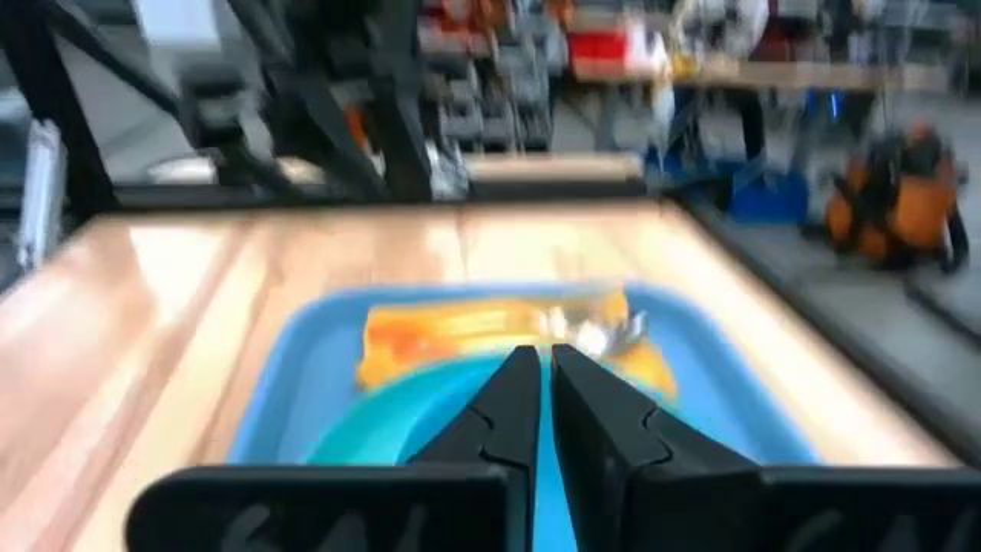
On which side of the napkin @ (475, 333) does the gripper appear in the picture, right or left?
right
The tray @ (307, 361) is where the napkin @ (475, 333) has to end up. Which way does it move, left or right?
left
